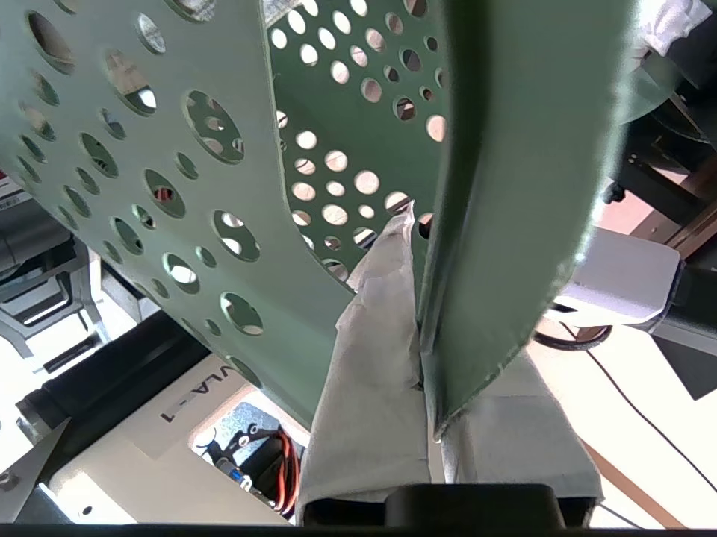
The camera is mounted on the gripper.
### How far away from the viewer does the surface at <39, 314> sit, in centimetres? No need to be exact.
~56cm.

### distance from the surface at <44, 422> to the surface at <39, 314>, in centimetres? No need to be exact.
~28cm.

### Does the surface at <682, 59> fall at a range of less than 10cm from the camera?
No.

